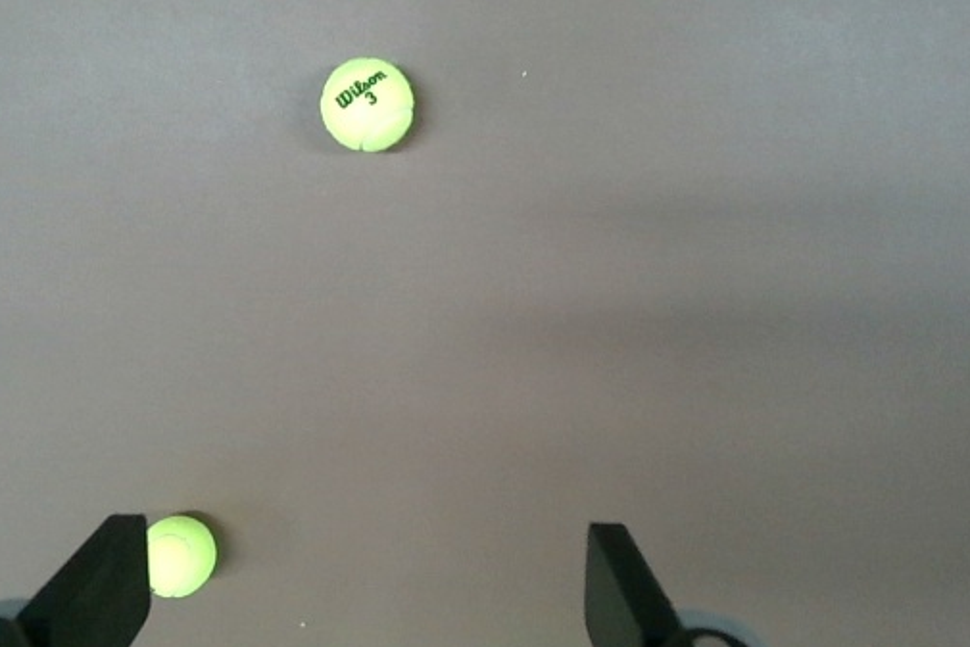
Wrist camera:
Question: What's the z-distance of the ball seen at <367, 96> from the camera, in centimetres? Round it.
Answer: 53 cm

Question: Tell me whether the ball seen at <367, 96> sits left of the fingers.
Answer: Yes

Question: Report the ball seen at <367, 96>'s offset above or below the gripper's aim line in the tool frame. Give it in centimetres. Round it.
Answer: Up: 16 cm

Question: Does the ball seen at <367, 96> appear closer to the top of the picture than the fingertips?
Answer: Yes

